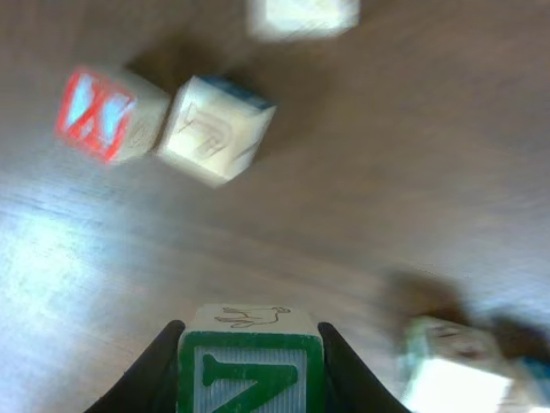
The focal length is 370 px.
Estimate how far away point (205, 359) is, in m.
0.073
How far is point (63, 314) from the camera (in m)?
0.236
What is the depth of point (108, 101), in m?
0.149
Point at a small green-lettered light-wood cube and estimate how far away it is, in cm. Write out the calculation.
Pixel: (250, 345)
Endpoints: (179, 358), (322, 358)
Apparent span = 322 − 179 = 143 px
Actual span ≈ 2.8 cm
Depth = focal length × actual span / apparent span = 370 × 2.8 / 143 = 7.2 cm
